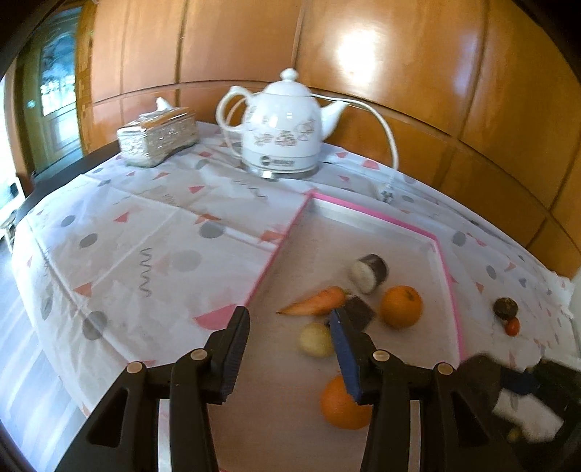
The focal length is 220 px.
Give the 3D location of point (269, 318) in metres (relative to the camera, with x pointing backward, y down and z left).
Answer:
(-0.176, 0.054, 0.015)

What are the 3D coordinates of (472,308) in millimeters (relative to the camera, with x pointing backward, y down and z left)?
(-216, 75, -246)

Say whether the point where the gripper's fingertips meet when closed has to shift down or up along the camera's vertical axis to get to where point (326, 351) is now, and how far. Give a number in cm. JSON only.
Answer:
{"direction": "down", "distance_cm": 3.5}

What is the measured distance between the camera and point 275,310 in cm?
18.2

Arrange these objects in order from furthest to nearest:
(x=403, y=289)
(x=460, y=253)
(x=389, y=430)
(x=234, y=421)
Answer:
1. (x=460, y=253)
2. (x=403, y=289)
3. (x=234, y=421)
4. (x=389, y=430)

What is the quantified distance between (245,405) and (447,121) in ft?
1.862

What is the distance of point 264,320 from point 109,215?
28.1 cm

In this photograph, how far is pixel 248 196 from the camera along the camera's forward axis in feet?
0.992

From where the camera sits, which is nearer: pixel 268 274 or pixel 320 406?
pixel 320 406

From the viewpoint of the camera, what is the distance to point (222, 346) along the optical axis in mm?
83

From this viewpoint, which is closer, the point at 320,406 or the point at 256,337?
the point at 320,406

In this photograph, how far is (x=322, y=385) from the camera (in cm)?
13.9

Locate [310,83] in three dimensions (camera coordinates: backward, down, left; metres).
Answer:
(-0.390, -0.375, -0.049)

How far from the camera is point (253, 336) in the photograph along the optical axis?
6.36 inches

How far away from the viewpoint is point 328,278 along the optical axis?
0.217 meters

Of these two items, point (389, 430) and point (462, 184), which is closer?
point (389, 430)

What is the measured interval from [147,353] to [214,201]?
22.0 centimetres

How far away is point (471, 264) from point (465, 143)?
279 mm

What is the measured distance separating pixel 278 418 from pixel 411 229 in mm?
266

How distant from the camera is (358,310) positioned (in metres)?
0.157

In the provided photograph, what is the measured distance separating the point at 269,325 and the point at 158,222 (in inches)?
7.72

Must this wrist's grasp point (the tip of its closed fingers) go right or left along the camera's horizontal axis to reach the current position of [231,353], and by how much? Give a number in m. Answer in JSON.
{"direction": "left", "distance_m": 0.023}

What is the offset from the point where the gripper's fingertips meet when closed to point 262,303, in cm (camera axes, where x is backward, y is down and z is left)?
(-5.3, 0.9, 2.1)

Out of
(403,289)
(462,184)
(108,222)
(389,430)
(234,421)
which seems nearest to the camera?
(389,430)

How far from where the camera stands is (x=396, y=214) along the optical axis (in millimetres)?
310

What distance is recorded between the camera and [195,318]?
168mm

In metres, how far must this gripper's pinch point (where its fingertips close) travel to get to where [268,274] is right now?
0.062
